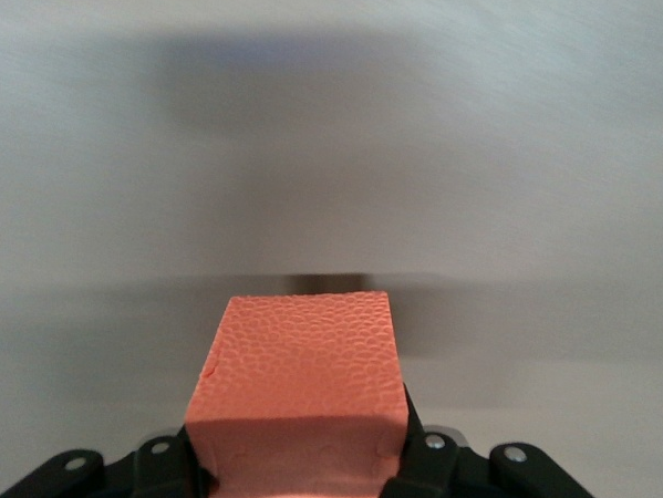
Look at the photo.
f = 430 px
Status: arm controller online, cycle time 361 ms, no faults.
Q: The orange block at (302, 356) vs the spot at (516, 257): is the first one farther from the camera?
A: No
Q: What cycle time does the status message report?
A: The reported cycle time is 361 ms.
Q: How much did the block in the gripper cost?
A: The photo can't tell me what it cost.
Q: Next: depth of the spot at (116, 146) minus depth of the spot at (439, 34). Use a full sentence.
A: Depth-wise, the spot at (116, 146) exceeds the spot at (439, 34) by 1.0 in.
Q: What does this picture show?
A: An orange block with a pebbled texture on top sits between the black fingers of a gripper, in front of a plain, blurry grey surface.
